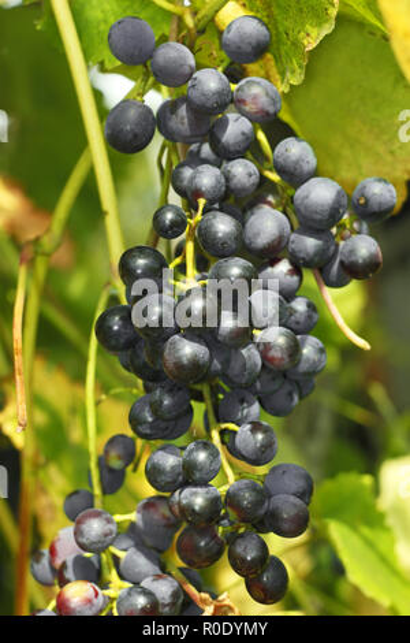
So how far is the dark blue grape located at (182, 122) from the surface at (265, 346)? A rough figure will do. Looks like 7 centimetres.
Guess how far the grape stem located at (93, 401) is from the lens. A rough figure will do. 35 centimetres or so.
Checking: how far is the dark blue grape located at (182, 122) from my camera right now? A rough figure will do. It's 33 centimetres away.
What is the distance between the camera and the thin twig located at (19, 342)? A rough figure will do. I'd estimate 33 centimetres.
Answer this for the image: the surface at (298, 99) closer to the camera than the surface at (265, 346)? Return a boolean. false
